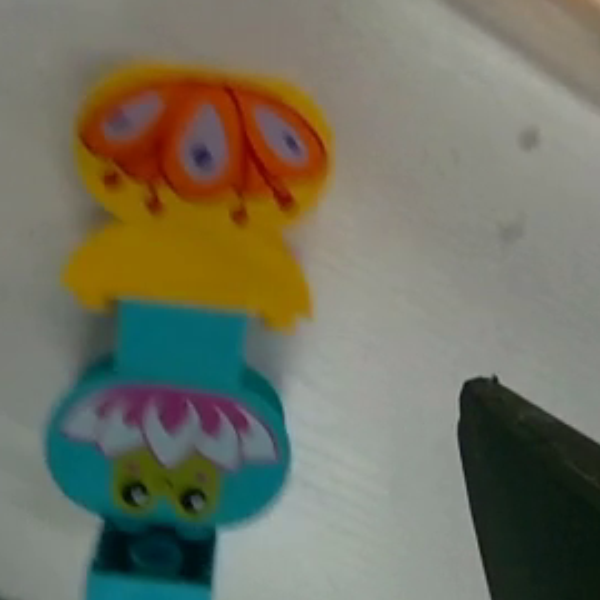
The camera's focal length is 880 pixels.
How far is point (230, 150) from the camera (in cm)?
21.3
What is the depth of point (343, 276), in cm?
25.5
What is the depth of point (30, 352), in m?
0.263
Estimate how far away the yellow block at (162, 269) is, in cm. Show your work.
True size: about 5.9 cm
Opposite edges: (69, 260), (305, 285)
Size in pixels = sqrt((305 - 69)^2 + (285 - 260)^2) = 237 px
Depth = focal length * true size / size in pixels = 880 * 5.9 / 237 = 21.9 cm
